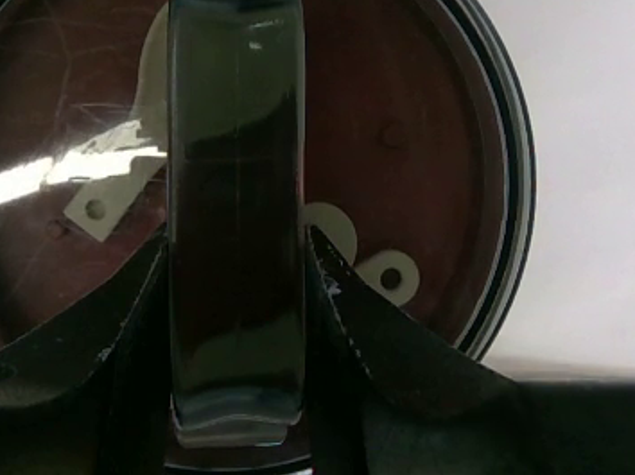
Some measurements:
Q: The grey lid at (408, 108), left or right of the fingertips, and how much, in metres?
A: Right by 0.04 metres
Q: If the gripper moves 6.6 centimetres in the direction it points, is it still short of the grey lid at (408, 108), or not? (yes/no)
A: No
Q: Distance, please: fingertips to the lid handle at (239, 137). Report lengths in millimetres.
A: 44 millimetres
